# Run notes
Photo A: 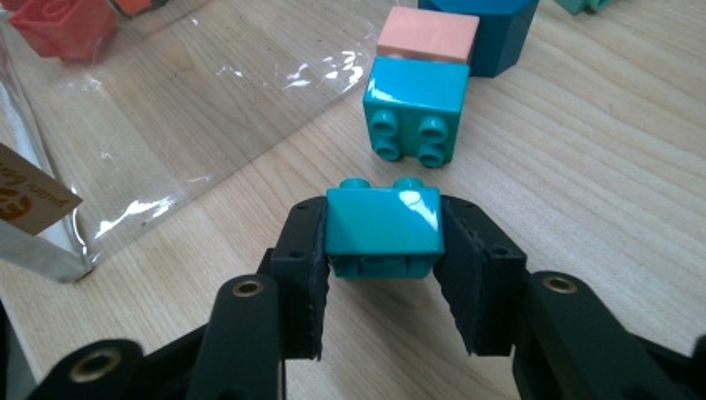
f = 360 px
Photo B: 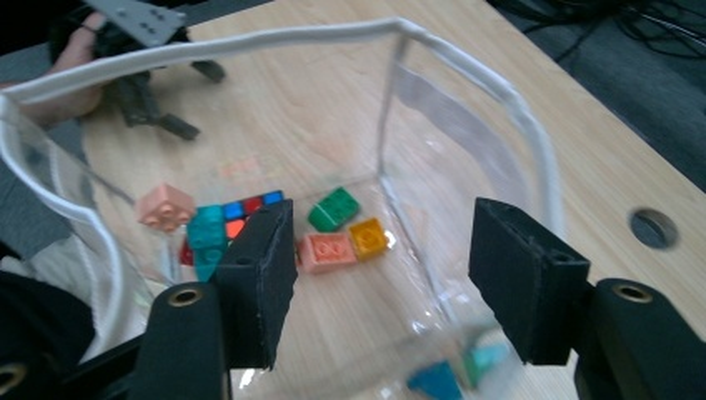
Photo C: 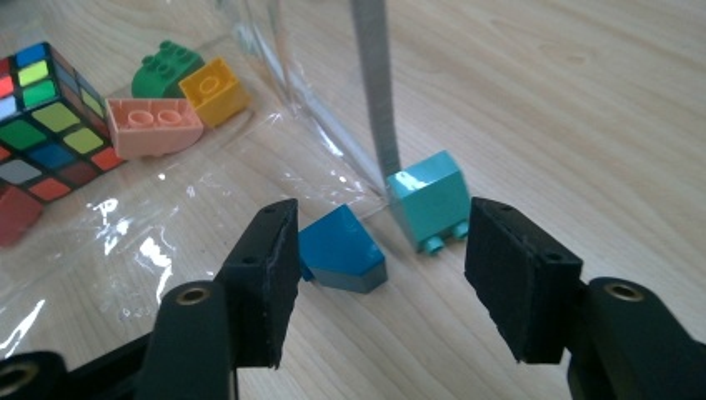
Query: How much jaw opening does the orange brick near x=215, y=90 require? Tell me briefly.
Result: Best guess: 0.031 m.
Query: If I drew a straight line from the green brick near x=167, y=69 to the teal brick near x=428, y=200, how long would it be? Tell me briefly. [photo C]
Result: Best guess: 0.191 m.
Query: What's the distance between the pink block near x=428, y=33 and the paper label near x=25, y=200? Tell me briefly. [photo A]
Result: About 0.142 m apart.
